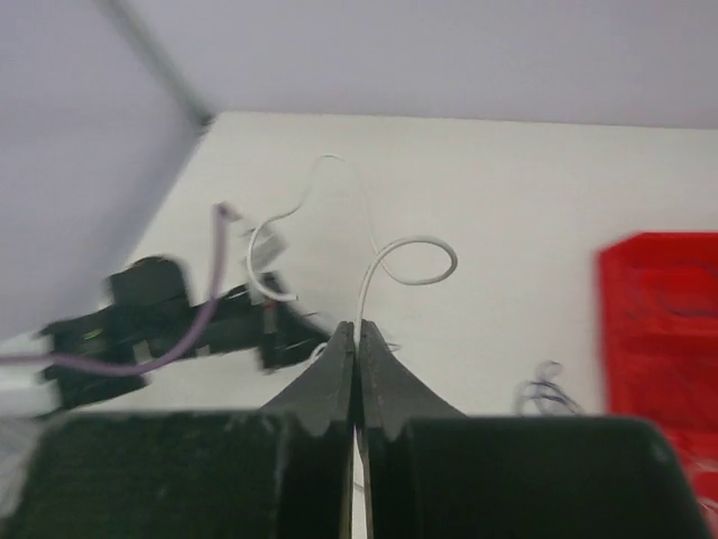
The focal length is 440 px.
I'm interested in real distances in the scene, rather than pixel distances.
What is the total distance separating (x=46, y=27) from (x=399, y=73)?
1.975 feet

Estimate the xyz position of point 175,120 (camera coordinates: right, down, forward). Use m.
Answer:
(-0.427, -0.357, 1.004)

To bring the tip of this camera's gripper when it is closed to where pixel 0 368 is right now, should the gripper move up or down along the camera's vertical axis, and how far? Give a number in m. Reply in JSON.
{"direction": "down", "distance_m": 0.061}

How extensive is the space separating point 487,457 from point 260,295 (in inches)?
17.03

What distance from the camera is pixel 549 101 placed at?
2.337 ft

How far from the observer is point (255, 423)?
0.033 m

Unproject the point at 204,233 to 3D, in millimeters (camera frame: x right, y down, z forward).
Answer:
(-302, -82, 847)

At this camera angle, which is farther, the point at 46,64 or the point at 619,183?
the point at 46,64

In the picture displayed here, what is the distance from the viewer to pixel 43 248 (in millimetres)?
796

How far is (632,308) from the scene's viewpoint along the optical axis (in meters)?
0.555

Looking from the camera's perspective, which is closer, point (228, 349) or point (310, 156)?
point (228, 349)

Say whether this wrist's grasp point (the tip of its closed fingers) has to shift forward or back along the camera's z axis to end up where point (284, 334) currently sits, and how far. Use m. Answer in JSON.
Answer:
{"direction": "forward", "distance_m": 0.317}

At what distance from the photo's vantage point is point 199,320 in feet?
1.361

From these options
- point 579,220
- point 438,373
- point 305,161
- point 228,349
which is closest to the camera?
point 228,349

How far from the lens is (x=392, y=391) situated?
86mm

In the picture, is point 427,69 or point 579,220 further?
point 427,69

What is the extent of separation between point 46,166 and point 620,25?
0.935m

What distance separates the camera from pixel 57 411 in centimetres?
39.3

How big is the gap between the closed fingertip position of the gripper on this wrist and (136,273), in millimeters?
318

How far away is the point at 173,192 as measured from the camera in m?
0.932

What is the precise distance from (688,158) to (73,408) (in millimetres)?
834

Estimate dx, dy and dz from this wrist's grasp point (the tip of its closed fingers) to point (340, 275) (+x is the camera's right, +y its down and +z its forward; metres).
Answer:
(-0.031, -0.017, 0.563)

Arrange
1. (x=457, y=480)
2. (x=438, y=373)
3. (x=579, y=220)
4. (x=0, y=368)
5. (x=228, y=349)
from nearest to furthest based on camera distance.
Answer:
1. (x=457, y=480)
2. (x=0, y=368)
3. (x=228, y=349)
4. (x=438, y=373)
5. (x=579, y=220)

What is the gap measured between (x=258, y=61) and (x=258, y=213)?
30.5 centimetres

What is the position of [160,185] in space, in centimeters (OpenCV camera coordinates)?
(-45.9, -20.6, 100.2)

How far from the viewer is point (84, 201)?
84.7 centimetres

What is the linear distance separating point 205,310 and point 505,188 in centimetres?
50.5
